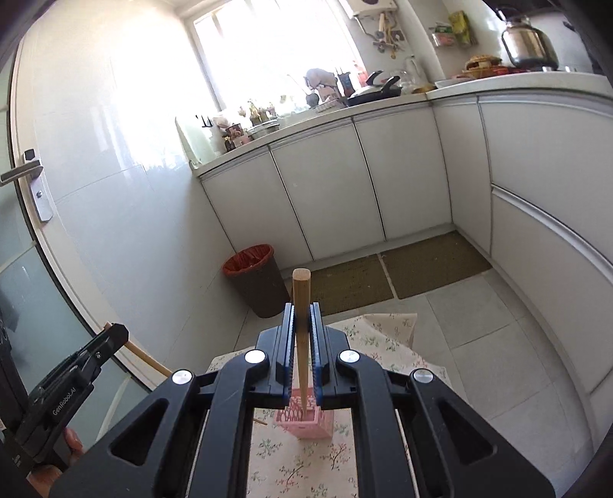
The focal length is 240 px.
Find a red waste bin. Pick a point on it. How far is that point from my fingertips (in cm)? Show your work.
Where the fingertips would meet: at (304, 318), depth ≈ 12.9 cm
Red waste bin: at (252, 270), depth ≈ 99.3 cm
Ahead = object depth - fingertip depth = 99.3 - 12.9 = 86.4 cm
Right of the fingertips ≈ -21.5 cm
Down from the fingertips ≈ 3.7 cm
Straight-line distance = √(ahead² + right² + down²) = √(86.4² + (-21.5)² + 3.7²) = 89.1 cm
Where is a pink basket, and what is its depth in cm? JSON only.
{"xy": [318, 422], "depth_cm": 29.6}
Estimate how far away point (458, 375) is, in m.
0.534
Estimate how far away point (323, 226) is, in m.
1.178
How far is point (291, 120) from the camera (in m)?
1.403
